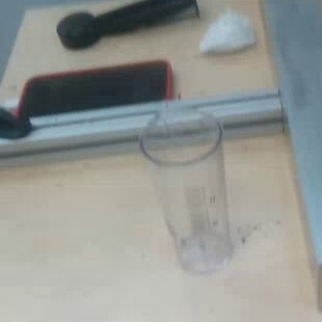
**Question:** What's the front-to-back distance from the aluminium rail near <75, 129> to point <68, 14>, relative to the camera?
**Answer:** Around 0.219 m

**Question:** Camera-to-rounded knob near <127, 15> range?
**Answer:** Around 0.715 m

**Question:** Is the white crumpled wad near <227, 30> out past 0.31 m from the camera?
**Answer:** Yes

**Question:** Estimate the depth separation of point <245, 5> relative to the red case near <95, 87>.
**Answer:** Around 0.102 m

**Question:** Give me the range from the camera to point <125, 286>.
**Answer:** Around 0.456 m

